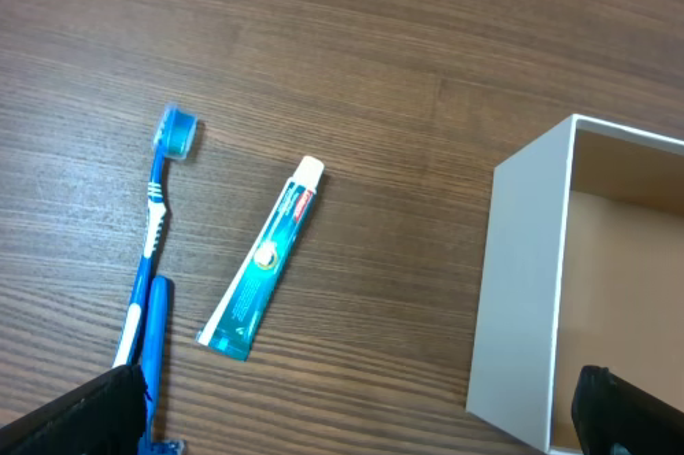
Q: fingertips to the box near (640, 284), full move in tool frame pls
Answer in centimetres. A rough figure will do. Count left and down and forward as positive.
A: -22, 12, 23
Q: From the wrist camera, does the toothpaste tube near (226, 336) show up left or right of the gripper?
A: left
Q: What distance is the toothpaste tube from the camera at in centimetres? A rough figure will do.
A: 29
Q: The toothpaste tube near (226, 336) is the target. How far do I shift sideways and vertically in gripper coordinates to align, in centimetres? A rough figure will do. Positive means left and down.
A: 9, 12
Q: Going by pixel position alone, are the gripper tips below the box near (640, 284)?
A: yep
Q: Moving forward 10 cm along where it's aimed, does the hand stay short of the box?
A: yep
